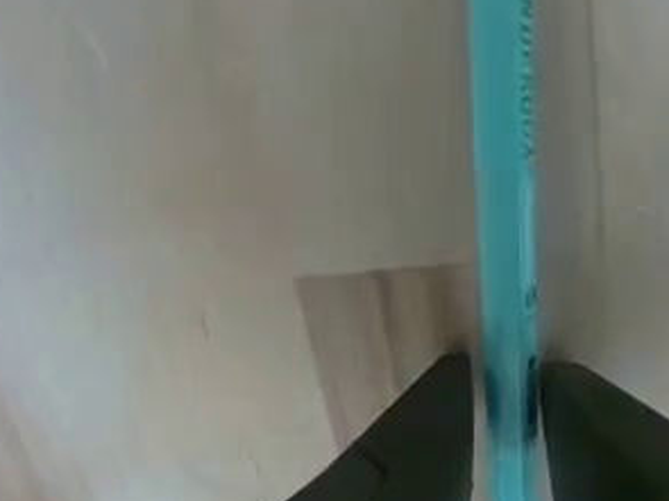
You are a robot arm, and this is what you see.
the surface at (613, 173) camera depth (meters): 0.09
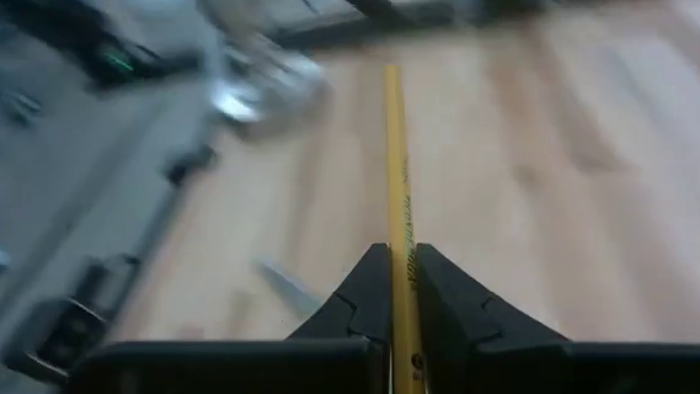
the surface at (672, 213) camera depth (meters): 0.26
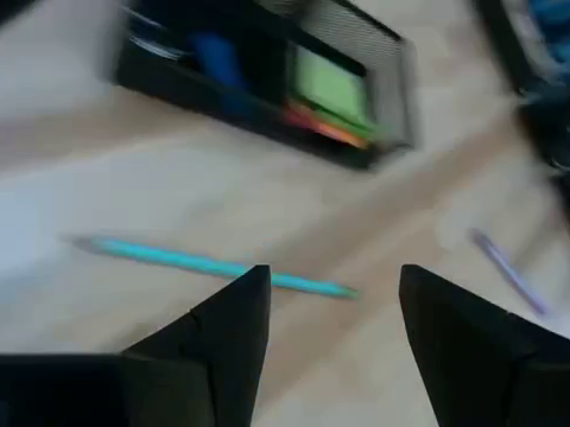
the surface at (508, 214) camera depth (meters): 0.45
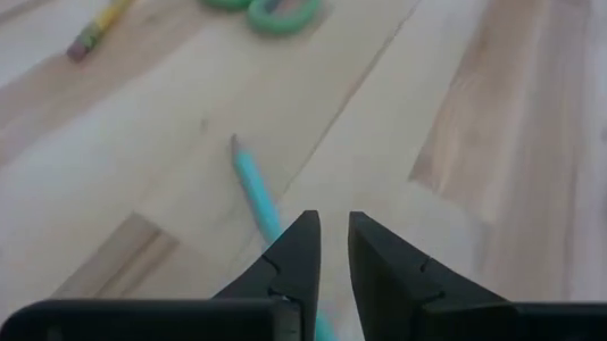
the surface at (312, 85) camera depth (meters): 0.20
